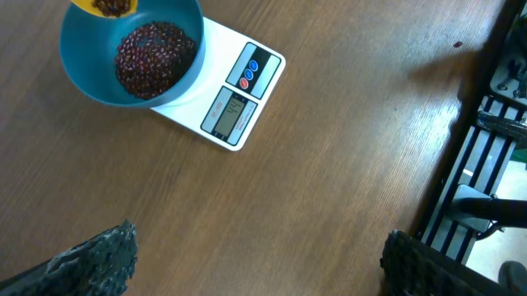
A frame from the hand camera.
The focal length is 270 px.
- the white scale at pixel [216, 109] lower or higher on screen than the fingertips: higher
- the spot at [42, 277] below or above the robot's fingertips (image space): below
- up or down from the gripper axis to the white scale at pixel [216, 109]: down
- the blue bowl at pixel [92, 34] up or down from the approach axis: up
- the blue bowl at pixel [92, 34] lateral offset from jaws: left 8.5 in
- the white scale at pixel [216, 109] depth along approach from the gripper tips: 11.0 in
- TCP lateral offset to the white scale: left 2.5 in
